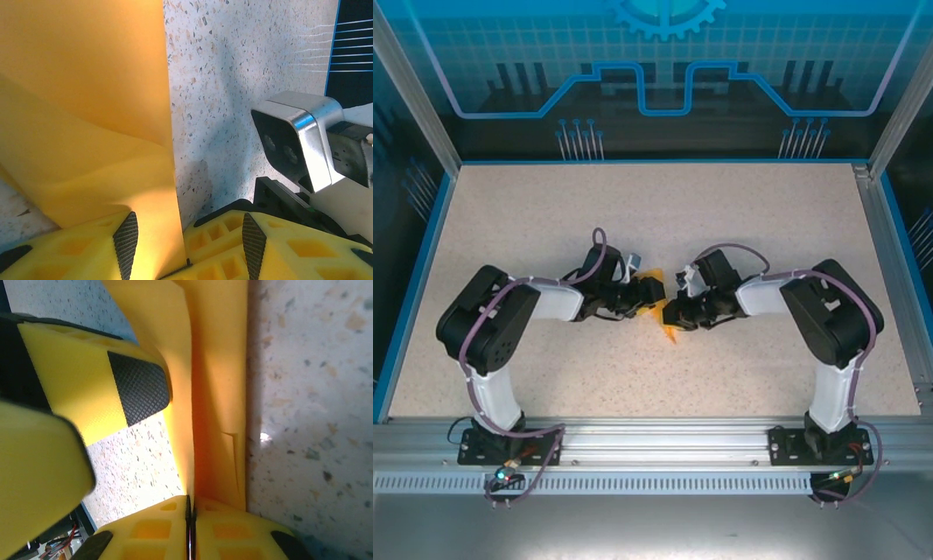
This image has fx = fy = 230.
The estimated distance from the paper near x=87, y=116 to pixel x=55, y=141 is 1.4 cm.
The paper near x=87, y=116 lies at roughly 7.5 cm from the camera.
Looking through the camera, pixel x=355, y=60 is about 54.4 cm away.
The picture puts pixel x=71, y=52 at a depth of 6.9 cm.
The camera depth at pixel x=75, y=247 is 6.9 cm.
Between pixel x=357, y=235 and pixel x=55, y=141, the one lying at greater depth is pixel x=357, y=235.
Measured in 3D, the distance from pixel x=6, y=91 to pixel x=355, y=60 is 69.1 cm.
